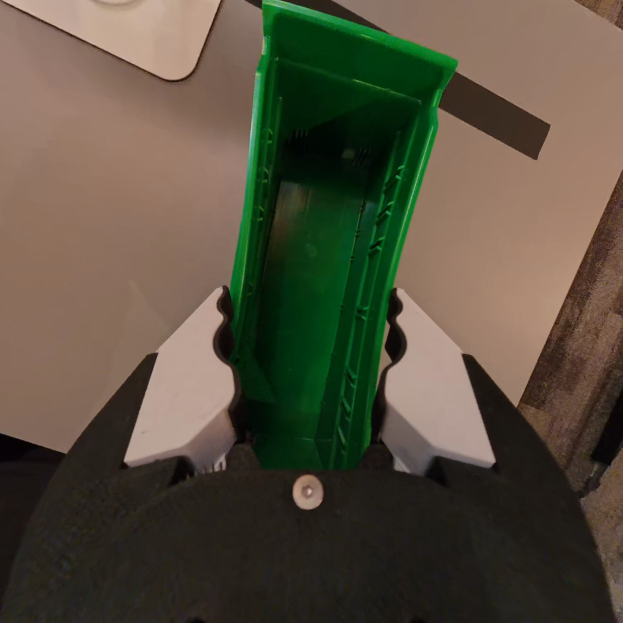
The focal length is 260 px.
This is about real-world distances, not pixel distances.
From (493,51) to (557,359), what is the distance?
1.24m

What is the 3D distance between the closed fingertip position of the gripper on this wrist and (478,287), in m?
0.29

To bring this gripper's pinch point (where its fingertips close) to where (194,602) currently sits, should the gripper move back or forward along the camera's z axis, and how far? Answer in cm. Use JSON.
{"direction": "back", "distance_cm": 11.5}

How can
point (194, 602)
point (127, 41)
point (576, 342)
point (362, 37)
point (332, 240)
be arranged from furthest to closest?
point (576, 342) → point (127, 41) → point (332, 240) → point (362, 37) → point (194, 602)

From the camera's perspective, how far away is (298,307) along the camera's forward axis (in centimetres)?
23.5

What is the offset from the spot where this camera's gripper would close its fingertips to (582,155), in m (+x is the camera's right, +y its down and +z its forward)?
(0.355, -0.189, 0.190)

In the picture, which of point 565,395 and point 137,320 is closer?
point 137,320

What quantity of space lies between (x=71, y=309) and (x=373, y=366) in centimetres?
35.3

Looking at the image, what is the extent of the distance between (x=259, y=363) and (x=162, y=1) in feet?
1.34

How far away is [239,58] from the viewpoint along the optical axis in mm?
302

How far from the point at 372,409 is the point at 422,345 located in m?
0.03

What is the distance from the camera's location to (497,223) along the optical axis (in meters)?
0.34

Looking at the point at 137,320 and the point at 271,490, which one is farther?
the point at 137,320

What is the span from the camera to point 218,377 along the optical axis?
0.255ft

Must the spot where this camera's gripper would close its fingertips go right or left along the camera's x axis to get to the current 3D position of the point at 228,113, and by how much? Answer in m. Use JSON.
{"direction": "left", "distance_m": 0.098}

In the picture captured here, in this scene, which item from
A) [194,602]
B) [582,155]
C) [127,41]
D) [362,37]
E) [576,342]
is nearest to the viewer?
[194,602]

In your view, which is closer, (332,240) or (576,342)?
(332,240)

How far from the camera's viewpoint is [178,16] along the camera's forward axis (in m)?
0.29

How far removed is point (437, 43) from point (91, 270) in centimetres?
49.6

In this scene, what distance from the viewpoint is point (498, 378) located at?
355 mm

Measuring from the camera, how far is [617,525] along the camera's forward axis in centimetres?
120.3

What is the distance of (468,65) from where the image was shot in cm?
32.3

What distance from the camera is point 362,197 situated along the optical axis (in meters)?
0.23

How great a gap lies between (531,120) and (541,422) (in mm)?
1278

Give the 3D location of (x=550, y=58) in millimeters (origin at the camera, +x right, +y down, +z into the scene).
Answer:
(302, -319, 330)

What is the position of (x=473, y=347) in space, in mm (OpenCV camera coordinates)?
(216, 48, 349)

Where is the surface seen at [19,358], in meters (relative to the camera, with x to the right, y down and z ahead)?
(-0.340, 0.055, 0.304)
